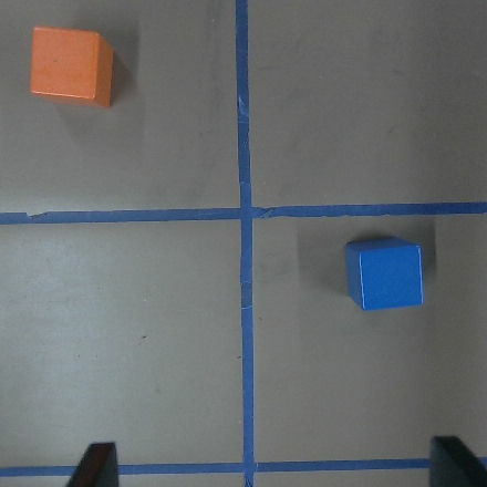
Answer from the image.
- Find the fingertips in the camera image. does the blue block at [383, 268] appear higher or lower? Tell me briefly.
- In the camera image, the blue block at [383, 268] appears higher than the fingertips.
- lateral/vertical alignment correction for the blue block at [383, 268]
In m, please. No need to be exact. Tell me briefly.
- You'd go 0.11 metres right and 0.03 metres up.
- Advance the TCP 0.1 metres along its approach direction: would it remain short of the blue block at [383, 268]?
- yes
